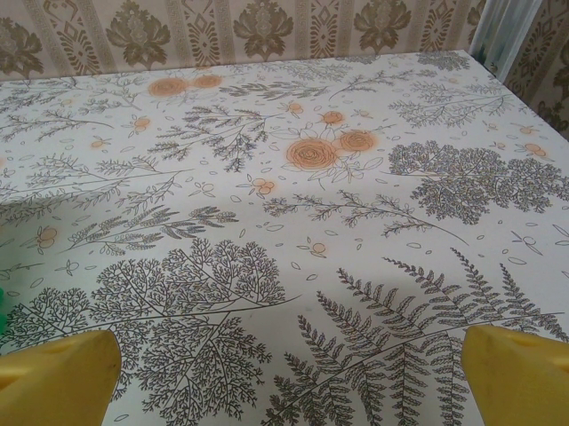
Tell me if the spot at (349, 338) is nearer to the camera than 43 centimeters.
Yes
Tell me how far it is between the spot at (280, 234) and the spot at (418, 398).
11.6 centimeters
Is the spot at (438, 157) nearer the camera than the spot at (159, 274), or is it the reverse?
The spot at (159, 274)
Let me know how far beyond the spot at (394, 356) the spot at (25, 42) sits along the viewing direction.
21.0 centimeters
is the camera less than 50 centimeters away from the spot at (280, 234)
Yes
